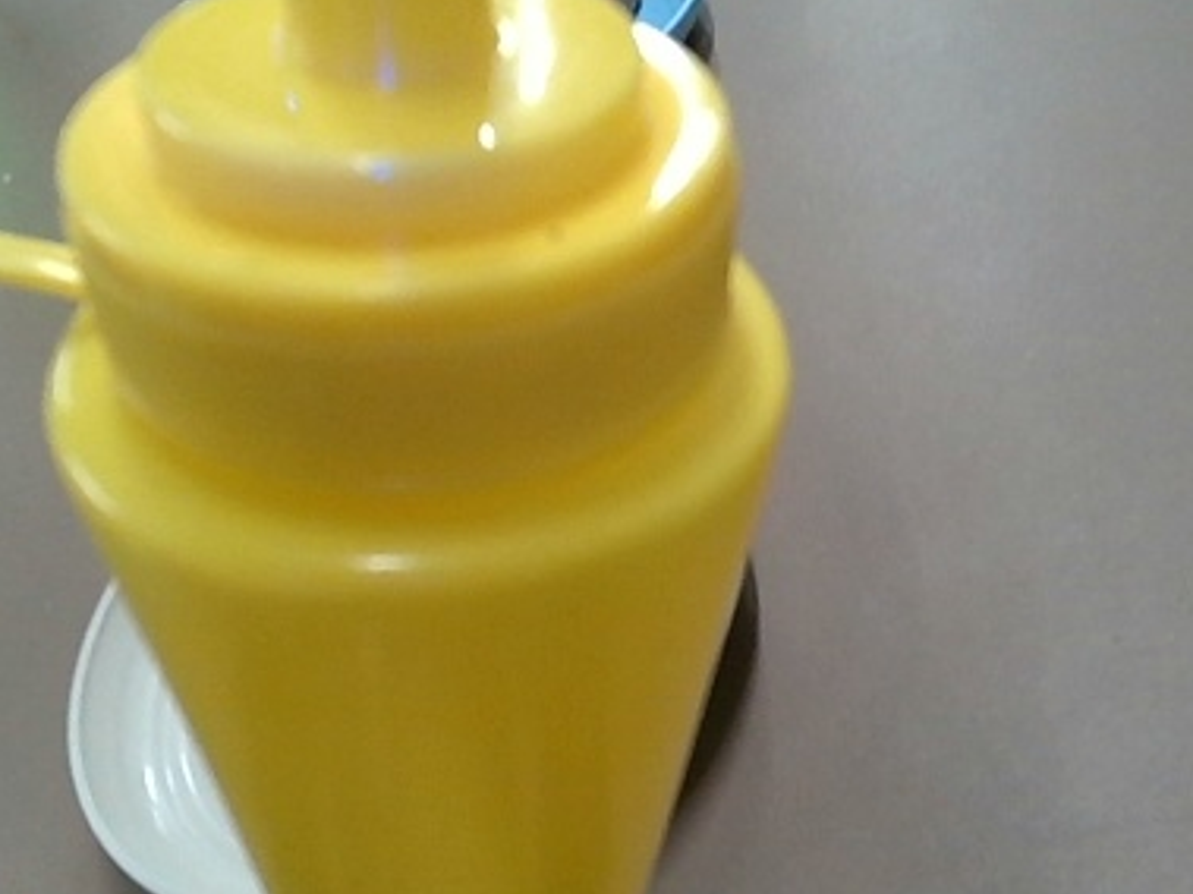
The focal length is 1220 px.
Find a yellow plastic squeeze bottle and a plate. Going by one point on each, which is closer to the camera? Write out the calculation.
Yellow plastic squeeze bottle: pixel (423, 373), depth ≈ 6.0 cm
Plate: pixel (149, 797), depth ≈ 31.8 cm
Compare the depths: 6.0 < 31.8
Closer: yellow plastic squeeze bottle
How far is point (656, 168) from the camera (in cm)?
6.6
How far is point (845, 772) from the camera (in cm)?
27.8
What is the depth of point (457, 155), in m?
0.060
